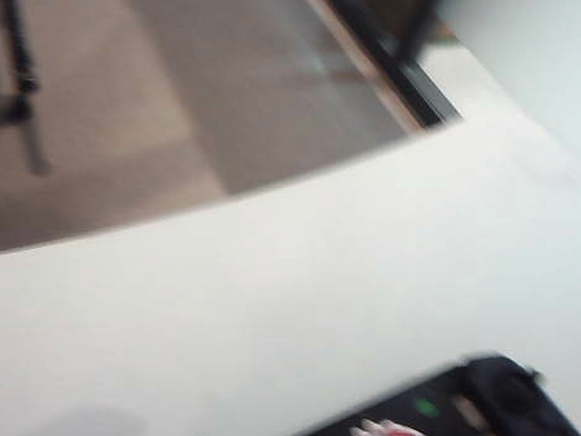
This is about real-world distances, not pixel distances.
Straight-line distance, point (189, 62) to point (407, 28): 0.67 metres.
Straight-line distance, point (71, 375) to point (447, 30): 1.54 metres.
Straight-line distance, point (359, 16) to point (535, 105): 0.76 metres.
Of point (189, 62) and point (71, 375), the camera is closer to point (71, 375).
Of the two, point (447, 30) and point (359, 16), the one nearest the camera is point (447, 30).
